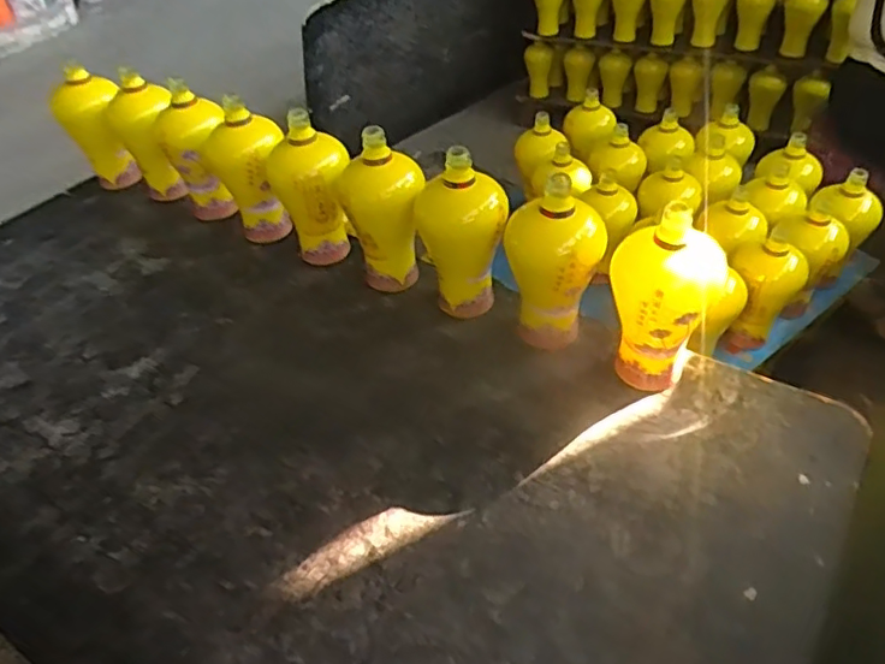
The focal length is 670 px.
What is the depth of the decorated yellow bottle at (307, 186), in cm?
92.1
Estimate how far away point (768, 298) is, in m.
1.093
